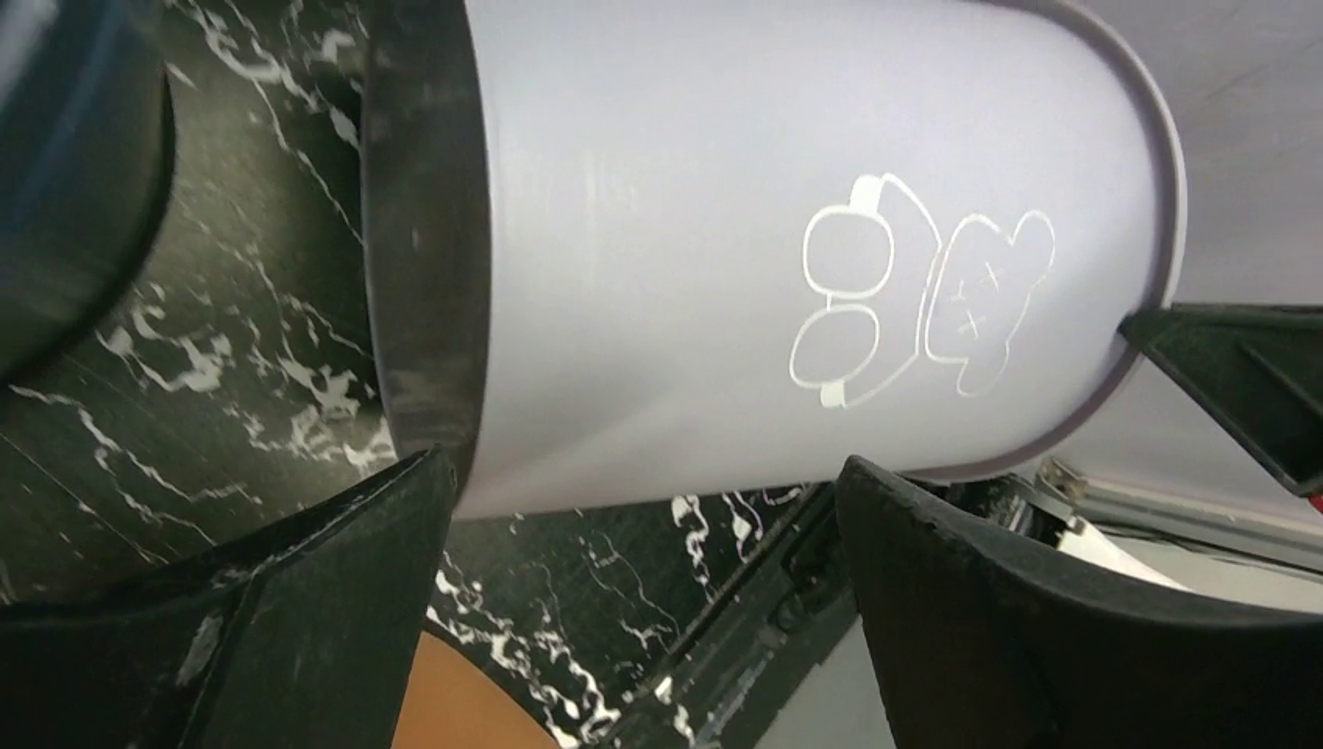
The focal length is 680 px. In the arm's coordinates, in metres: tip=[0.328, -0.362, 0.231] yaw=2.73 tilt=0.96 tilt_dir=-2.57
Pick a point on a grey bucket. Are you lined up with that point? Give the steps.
Grey bucket: at (774, 237)
Where the gripper would land if lowered straight down: (562, 440)
Offset right in the image ~ 0.052 m
Offset up in the image ~ 0.053 m
Image right, in the arm's axes = (cos(yaw), sin(yaw)) = (cos(2.73), sin(2.73)) = (-0.916, 0.400)
Image up, in the arm's axes = (-sin(yaw), cos(yaw)) = (-0.400, -0.916)
Move = offset right * image right + offset up * image up = 0.052 * (-0.916, 0.400) + 0.053 * (-0.400, -0.916) = (-0.069, -0.028) m
New position = tip + move = (0.328, -0.362) + (-0.069, -0.028) = (0.259, -0.390) m
Length of the move = sqrt((-0.069)**2 + (-0.028)**2) = 0.074 m
Lined up (within 0.02 m)? 0.074 >= 0.02, so no
